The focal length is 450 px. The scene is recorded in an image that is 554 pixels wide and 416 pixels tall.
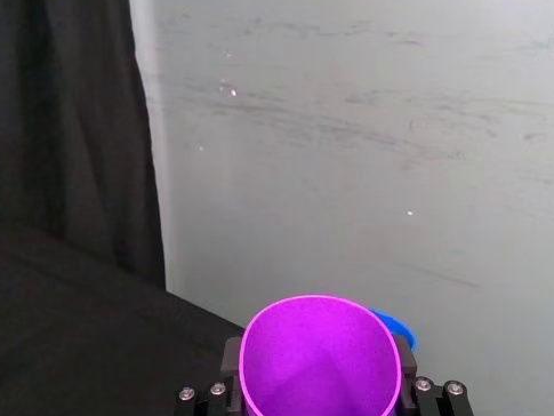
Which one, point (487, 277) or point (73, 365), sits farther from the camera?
point (487, 277)

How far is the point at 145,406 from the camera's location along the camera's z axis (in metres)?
0.404

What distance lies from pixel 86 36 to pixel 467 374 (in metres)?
0.825

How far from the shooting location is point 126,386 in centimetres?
42.4

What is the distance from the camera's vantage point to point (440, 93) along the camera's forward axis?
57.1 cm

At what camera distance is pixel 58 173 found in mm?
802

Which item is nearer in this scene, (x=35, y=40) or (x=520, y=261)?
(x=520, y=261)

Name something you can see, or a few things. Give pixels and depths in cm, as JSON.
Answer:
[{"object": "purple cup", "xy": [319, 373], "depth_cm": 16.8}]

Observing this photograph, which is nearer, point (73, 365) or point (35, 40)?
point (73, 365)

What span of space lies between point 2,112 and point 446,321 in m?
0.760

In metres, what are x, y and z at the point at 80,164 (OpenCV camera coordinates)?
(-0.357, -0.080, 0.820)

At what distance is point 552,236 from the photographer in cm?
55.7

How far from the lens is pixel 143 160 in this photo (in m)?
0.855

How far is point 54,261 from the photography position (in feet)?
2.053

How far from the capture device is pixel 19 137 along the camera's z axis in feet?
2.399

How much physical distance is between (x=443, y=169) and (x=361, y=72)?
6.86 inches

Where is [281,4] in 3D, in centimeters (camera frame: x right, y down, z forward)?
(0.7, -29.6, 64.9)

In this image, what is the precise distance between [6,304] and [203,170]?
422mm
